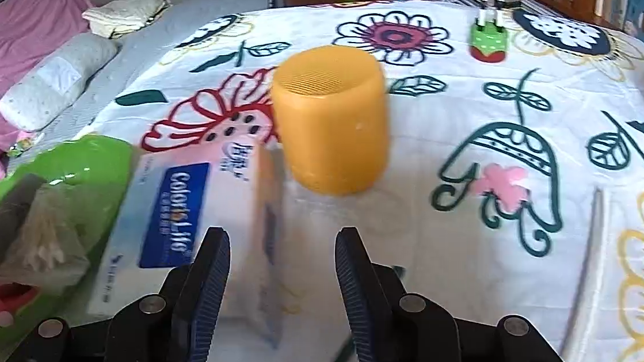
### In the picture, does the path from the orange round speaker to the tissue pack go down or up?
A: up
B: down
B

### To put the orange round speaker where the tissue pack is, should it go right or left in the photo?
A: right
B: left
B

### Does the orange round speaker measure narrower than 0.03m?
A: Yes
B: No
B

